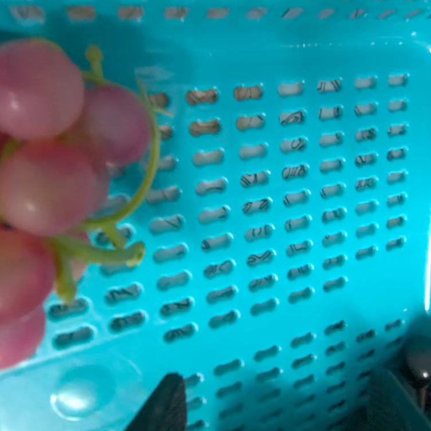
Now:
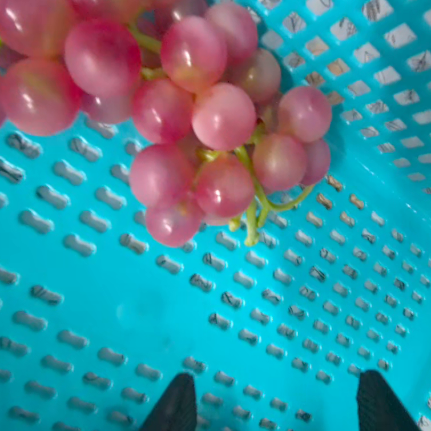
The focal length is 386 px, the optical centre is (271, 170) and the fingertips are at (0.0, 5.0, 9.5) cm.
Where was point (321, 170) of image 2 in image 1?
[151, 107]
